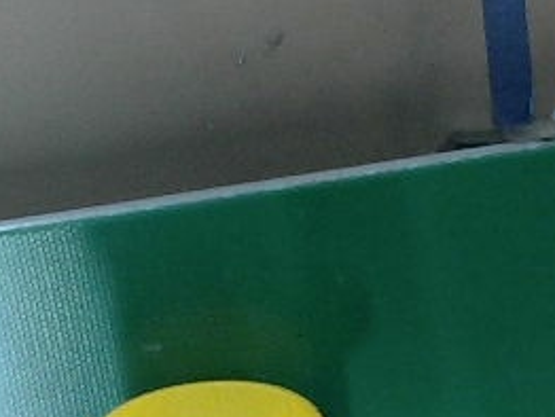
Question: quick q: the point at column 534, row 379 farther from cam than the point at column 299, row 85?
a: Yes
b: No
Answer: b

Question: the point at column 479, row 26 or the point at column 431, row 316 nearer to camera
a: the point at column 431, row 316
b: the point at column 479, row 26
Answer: a

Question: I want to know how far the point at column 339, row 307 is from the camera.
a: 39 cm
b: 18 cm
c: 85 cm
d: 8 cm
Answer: b

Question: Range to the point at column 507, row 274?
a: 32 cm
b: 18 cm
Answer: b

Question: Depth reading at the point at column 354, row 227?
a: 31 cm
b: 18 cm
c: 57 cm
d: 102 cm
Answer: b

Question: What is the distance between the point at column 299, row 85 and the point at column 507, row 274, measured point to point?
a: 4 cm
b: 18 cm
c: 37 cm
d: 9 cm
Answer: d

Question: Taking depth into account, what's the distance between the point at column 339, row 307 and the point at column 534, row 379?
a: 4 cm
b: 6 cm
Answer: a

